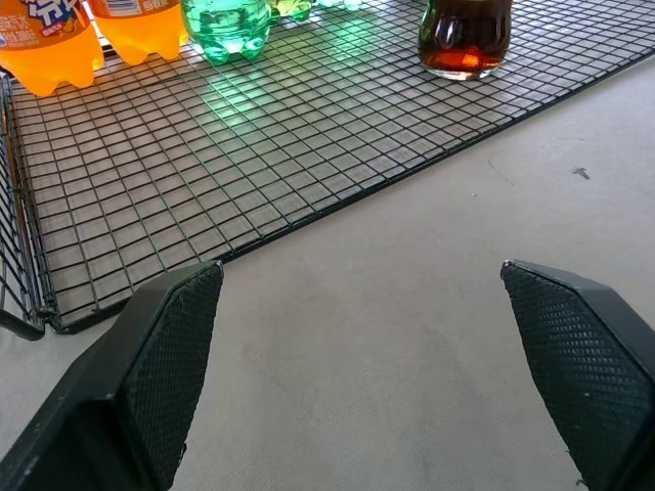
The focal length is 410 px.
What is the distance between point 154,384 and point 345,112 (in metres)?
0.195

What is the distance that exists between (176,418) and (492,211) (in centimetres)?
14.4

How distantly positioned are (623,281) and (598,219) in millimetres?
33

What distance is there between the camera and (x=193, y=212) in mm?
173

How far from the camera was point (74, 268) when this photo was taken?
15.2 cm

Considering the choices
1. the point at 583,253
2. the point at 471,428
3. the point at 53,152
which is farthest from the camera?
the point at 53,152

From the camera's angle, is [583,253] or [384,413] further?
[583,253]

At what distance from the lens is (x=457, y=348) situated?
4.87 inches

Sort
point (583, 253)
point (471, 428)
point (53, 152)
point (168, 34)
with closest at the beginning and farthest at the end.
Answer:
point (471, 428)
point (583, 253)
point (53, 152)
point (168, 34)

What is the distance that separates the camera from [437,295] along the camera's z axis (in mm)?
139

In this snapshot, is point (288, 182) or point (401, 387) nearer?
point (401, 387)

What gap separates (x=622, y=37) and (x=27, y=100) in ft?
1.335

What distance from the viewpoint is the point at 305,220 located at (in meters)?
0.166

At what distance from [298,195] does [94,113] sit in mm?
153

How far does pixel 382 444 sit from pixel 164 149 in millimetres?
174

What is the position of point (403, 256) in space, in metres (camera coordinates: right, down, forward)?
(0.028, 0.004, 0.153)

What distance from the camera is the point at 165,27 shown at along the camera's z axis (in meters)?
0.267

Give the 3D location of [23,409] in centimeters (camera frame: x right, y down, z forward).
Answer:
(-8.7, 4.7, 11.2)

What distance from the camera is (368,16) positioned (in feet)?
1.133

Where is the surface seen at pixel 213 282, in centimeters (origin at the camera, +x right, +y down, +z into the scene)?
(-2.7, 0.9, 9.6)

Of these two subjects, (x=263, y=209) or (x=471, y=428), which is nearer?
(x=471, y=428)

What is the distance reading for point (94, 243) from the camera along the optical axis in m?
0.162

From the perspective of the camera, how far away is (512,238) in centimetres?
15.6
